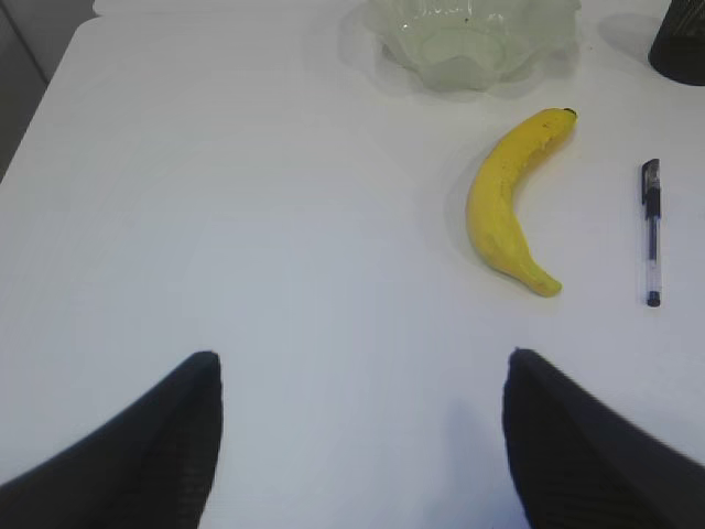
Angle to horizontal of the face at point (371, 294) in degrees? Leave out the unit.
0
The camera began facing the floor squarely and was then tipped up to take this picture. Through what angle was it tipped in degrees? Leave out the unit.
35
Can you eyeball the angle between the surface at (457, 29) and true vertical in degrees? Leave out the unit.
87
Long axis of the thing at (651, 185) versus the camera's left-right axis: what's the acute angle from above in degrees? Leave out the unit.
74
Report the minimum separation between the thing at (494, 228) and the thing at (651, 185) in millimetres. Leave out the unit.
63
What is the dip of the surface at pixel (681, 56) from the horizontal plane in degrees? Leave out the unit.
81
